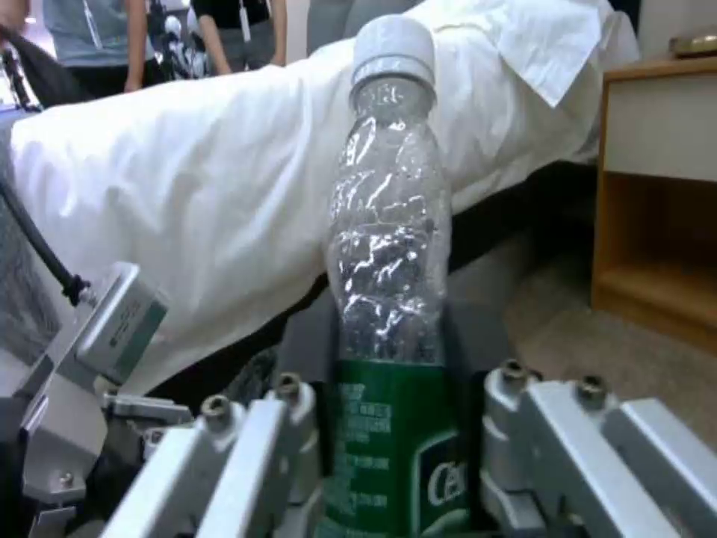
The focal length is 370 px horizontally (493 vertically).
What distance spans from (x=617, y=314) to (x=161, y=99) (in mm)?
1011

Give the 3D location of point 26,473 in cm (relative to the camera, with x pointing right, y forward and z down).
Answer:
(-13.9, 15.4, 6.6)

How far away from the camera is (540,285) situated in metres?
1.052

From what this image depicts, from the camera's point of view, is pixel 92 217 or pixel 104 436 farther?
pixel 92 217

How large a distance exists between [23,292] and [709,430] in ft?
3.274

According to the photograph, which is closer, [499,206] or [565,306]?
[499,206]

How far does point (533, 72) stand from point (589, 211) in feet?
2.343

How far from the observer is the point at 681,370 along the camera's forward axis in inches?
28.59

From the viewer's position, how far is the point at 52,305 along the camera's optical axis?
39.9cm

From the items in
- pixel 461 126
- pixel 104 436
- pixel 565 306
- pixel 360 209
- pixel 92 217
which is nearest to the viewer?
pixel 360 209

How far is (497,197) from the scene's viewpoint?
0.780 metres

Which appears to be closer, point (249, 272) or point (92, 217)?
point (92, 217)

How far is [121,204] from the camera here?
1.385 feet

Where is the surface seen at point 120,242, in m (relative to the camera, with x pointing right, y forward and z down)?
(-0.275, 0.424, -0.020)

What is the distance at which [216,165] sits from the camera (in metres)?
0.470

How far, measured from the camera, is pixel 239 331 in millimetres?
528

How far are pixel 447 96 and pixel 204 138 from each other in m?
0.397

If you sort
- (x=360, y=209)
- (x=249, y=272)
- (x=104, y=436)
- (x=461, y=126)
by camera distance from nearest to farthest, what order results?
(x=360, y=209) → (x=104, y=436) → (x=249, y=272) → (x=461, y=126)

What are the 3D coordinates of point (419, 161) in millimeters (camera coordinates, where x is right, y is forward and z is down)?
(20, 121, -25)

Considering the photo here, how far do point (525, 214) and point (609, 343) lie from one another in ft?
0.938

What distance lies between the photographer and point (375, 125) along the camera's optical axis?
12.6 centimetres

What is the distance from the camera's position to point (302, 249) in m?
0.526
